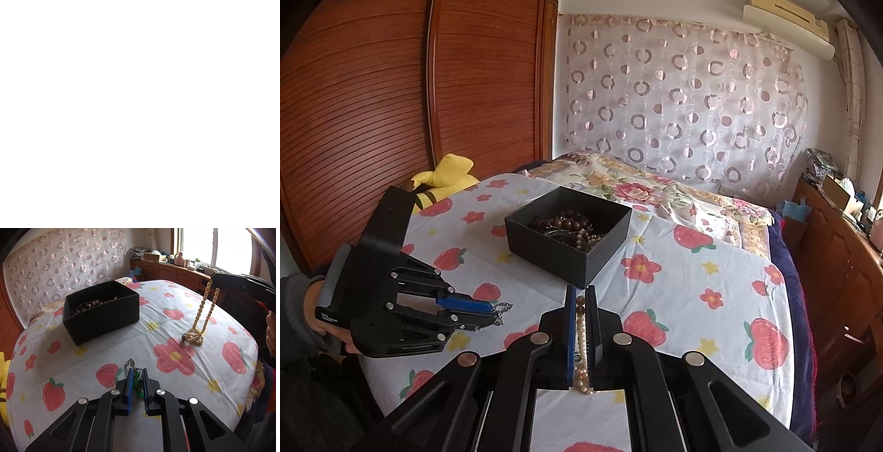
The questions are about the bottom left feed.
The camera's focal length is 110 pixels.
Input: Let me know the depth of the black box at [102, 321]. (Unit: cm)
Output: The z-distance from the camera to the black box at [102, 321] is 15.8 centimetres.
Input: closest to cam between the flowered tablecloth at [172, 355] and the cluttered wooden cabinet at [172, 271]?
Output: Depth-wise, of the flowered tablecloth at [172, 355] and the cluttered wooden cabinet at [172, 271], the nearer is the flowered tablecloth.
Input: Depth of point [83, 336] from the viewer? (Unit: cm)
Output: Relative to the camera, point [83, 336] sits at a depth of 15.8 centimetres.
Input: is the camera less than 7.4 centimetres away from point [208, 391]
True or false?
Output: False
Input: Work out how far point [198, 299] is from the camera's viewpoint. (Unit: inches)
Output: The distance from the camera to point [198, 299] is 11.5 inches.
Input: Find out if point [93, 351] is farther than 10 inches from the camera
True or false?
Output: False
